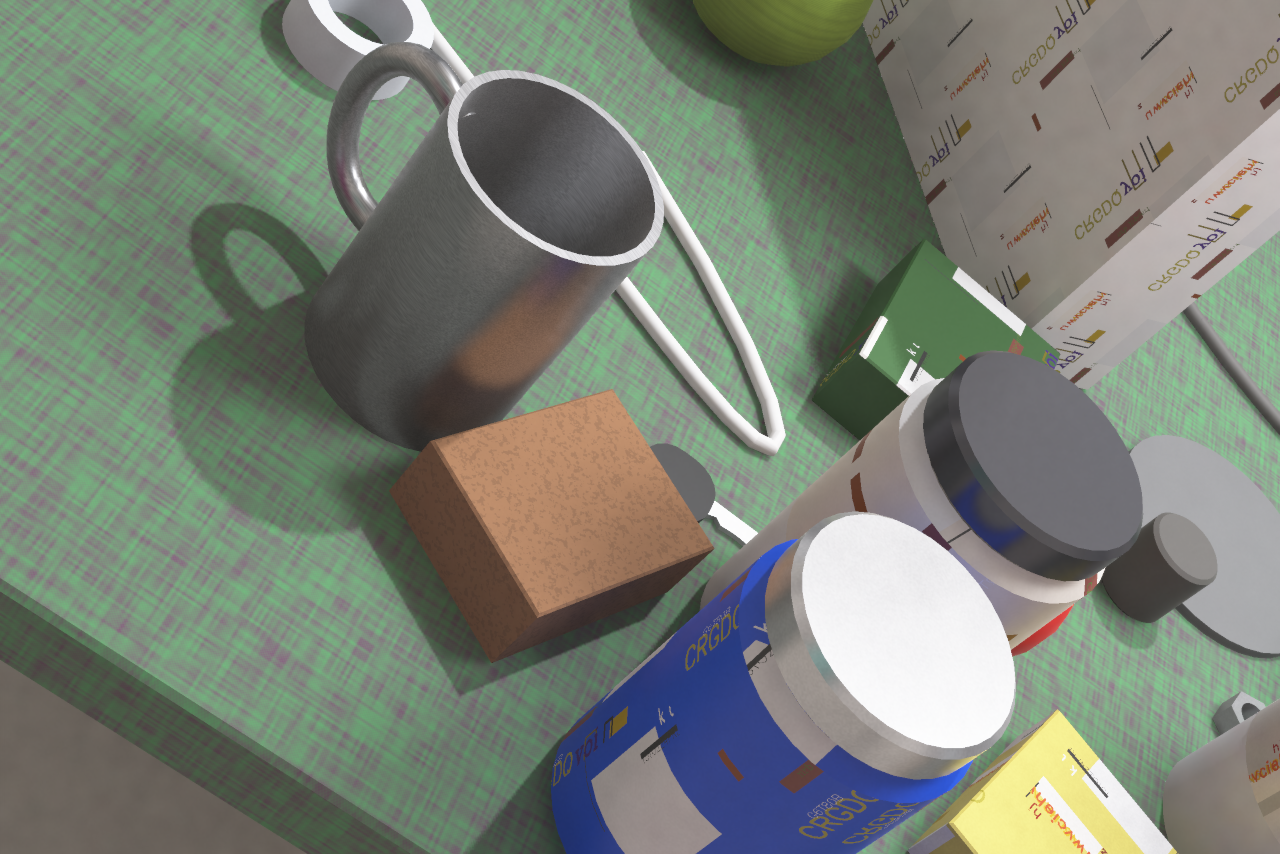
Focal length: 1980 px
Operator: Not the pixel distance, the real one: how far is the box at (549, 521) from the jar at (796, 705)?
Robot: 121 millimeters
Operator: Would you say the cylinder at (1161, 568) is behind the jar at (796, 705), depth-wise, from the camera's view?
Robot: Yep
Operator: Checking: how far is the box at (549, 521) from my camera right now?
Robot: 565 millimeters
